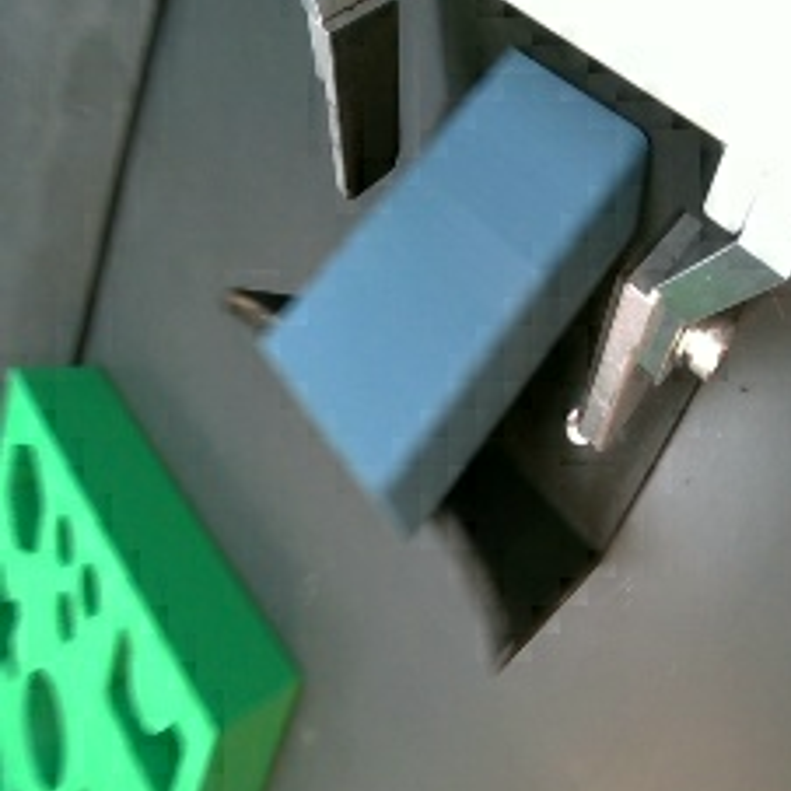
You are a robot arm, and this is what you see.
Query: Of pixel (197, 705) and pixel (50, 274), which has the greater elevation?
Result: pixel (197, 705)
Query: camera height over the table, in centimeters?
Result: 18.8
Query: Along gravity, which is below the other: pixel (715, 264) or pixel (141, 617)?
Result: pixel (141, 617)
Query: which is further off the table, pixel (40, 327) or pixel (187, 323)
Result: pixel (40, 327)
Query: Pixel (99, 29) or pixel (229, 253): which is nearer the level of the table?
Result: pixel (229, 253)
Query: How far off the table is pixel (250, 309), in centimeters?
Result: 7.1
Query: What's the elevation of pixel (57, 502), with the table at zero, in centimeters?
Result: 5.0
